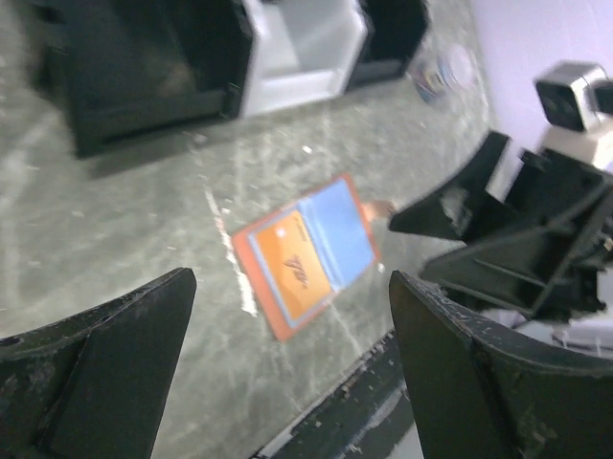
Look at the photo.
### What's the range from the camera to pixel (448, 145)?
about 55.4 cm

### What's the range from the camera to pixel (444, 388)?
about 9.3 cm

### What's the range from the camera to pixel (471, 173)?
about 31.3 cm

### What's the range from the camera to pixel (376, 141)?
about 44.3 cm

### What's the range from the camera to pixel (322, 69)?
about 35.4 cm

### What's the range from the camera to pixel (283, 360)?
about 33.3 cm

